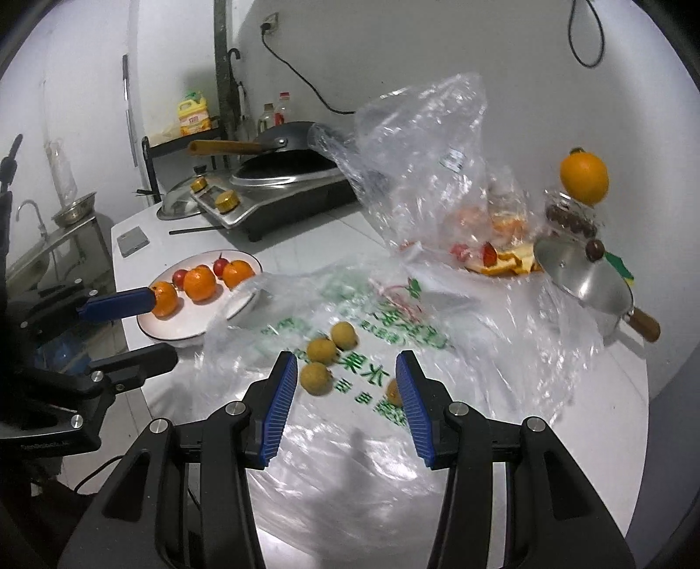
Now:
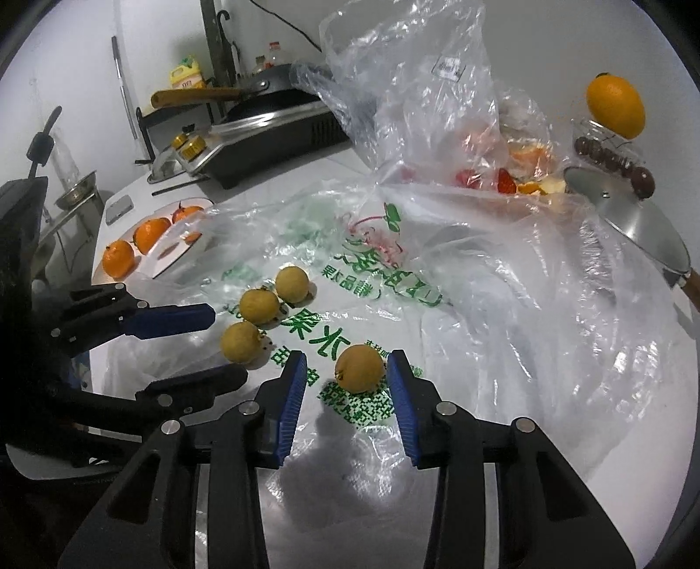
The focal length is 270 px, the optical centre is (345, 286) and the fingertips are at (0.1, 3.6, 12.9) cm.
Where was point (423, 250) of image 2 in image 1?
[436, 311]
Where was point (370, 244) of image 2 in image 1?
[395, 305]
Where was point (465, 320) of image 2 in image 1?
[463, 356]
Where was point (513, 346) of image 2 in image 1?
[497, 369]
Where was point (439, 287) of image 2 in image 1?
[446, 335]
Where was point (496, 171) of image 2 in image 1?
[482, 245]
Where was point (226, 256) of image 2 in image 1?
[279, 309]
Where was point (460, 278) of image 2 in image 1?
[460, 329]
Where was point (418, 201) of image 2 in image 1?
[435, 278]
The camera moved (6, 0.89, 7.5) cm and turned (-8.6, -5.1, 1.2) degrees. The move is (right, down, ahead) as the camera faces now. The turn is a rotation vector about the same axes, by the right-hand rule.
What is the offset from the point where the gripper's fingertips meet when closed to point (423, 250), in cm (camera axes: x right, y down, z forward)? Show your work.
Match in image 1: (436, 311)
Lens distortion: too large to triangulate
Estimated depth: about 16.9 cm
Right of the camera = (x - centre x) * depth / focal length = (423 - 345) * 16.9 / 270 = 4.9 cm
Down from the camera = (y - centre y) * depth / focal length = (250 - 286) * 16.9 / 270 = -2.3 cm
From the fingertips = (right, down, depth) - fingertips = (4.9, -2.3, 16.9) - (0.1, 3.6, 12.9) = (4.8, -5.9, 4.0) cm
If I closed now, would that point be between the fingertips? no
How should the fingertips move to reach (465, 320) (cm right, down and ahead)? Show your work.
Match in image 1: (463, 356)
Lens distortion: too large to triangulate
Estimated depth: about 15.3 cm
Right of the camera: about 7.3 cm
Down from the camera: about 2.1 cm
From the fingertips = (right, down, depth) - fingertips = (7.3, 2.1, 15.3) - (0.1, 3.6, 12.9) = (7.2, -1.5, 2.4) cm
If I closed now, would that point be between the fingertips? no
